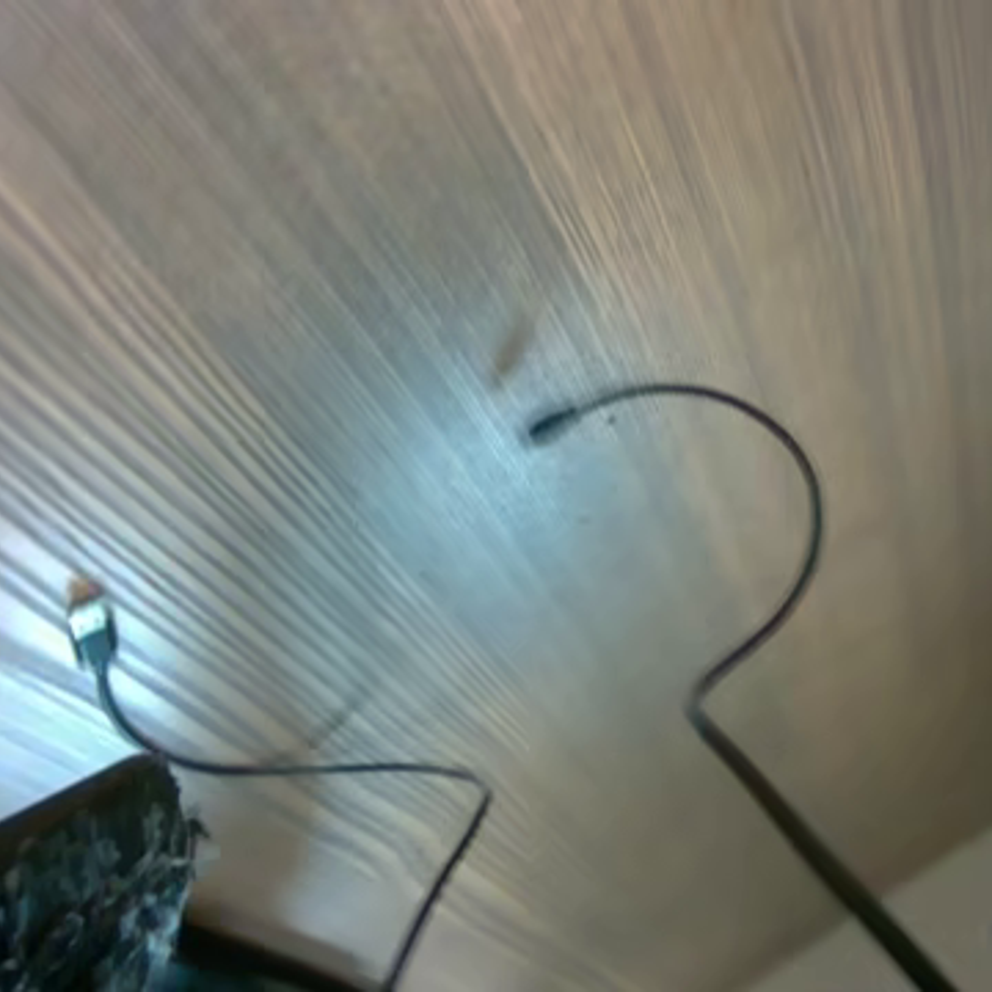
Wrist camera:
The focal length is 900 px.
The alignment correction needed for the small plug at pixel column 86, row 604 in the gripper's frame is 20.4cm to the left and 11.5cm down.
